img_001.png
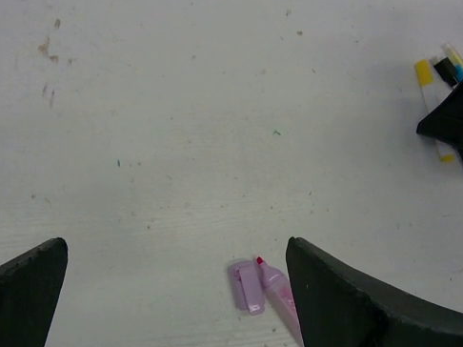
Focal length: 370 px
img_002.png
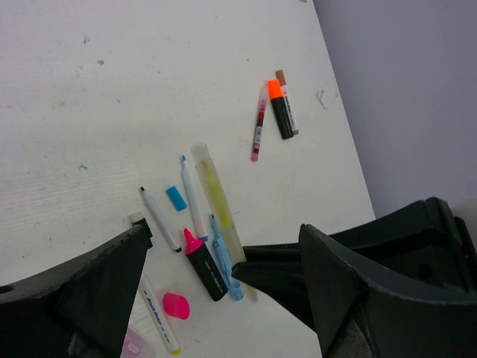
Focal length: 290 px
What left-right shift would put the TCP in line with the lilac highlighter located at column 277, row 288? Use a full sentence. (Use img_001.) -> To line the gripper up with the lilac highlighter located at column 277, row 288, it needs to move 2.9 in right.
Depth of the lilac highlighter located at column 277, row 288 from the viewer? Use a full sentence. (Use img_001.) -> The camera is separated from the lilac highlighter located at column 277, row 288 by 12.8 in.
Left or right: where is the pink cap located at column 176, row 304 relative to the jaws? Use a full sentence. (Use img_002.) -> The pink cap located at column 176, row 304 is positioned to the gripper's left.
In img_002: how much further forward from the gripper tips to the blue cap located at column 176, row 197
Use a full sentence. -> Looking down the gripper's axis, the fingertips are behind the blue cap located at column 176, row 197 by 5.5 in.
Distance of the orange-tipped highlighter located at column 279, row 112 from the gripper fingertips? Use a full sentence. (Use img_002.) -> The distance from the fingertips to the orange-tipped highlighter located at column 279, row 112 is 15.4 in.
